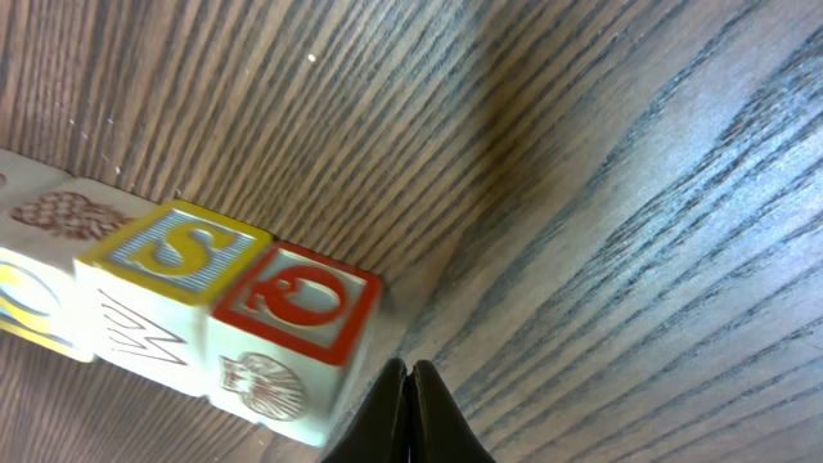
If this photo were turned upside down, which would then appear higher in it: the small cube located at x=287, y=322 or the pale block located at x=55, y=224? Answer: The small cube.
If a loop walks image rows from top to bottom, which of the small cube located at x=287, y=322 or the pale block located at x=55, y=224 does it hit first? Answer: The pale block.
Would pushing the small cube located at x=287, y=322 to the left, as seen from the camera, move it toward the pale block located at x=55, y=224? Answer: Yes.
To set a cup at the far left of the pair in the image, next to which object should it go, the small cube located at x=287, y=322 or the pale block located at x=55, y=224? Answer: The pale block.
